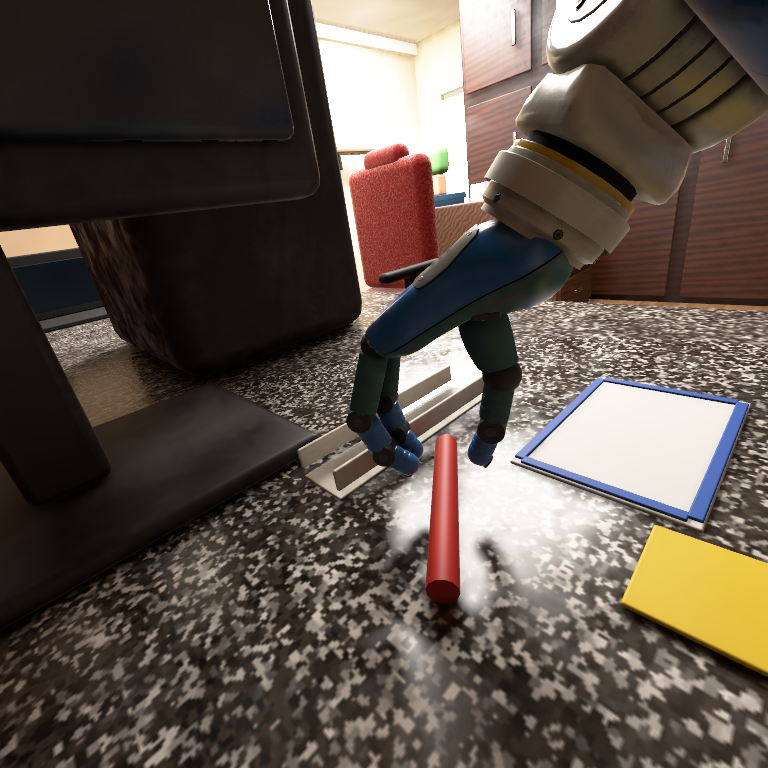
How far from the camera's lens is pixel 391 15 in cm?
381.3

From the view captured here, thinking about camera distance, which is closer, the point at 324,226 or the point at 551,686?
the point at 551,686

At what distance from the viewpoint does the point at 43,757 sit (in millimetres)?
169

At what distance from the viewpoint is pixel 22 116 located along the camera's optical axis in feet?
0.828

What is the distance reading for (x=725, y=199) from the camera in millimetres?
2656

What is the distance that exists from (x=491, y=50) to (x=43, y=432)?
433.2 centimetres

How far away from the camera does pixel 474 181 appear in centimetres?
387.4

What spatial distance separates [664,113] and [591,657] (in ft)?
0.732

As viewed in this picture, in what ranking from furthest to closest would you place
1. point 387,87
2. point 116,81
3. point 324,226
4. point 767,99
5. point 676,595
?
point 387,87
point 324,226
point 116,81
point 676,595
point 767,99

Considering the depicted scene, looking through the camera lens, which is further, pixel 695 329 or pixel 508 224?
pixel 695 329

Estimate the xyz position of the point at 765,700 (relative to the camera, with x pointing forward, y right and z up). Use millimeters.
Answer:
(151, 147, -122)

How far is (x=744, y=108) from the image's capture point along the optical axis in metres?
0.138

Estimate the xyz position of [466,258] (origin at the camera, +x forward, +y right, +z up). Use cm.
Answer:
(18.0, 3.8, 5.8)

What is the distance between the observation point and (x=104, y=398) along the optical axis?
58.8 cm

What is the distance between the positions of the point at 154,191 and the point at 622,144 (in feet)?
1.120

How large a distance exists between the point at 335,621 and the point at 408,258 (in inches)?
69.89

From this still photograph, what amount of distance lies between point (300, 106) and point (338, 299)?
1.117 ft

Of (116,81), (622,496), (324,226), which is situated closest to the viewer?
(622,496)

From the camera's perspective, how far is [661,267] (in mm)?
3051

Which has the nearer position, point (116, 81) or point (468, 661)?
point (468, 661)

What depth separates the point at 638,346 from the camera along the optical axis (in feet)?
1.566

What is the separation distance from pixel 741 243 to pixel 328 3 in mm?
3831

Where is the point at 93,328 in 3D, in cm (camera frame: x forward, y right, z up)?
(119.6, -88.4, 16.9)
